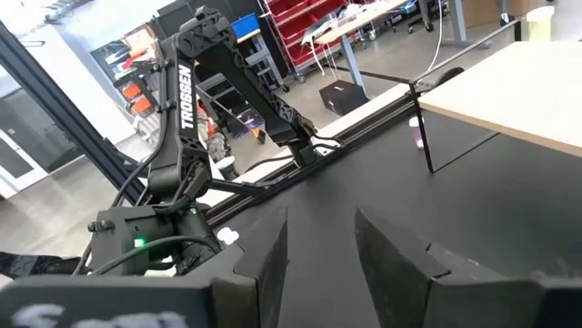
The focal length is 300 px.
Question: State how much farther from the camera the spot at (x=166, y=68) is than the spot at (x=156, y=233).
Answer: 10.2 cm.

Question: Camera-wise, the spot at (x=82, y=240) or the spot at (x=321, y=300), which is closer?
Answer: The spot at (x=321, y=300).

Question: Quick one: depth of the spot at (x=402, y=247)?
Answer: 7.0 cm.

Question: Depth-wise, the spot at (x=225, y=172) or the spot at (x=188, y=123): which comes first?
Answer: The spot at (x=188, y=123).

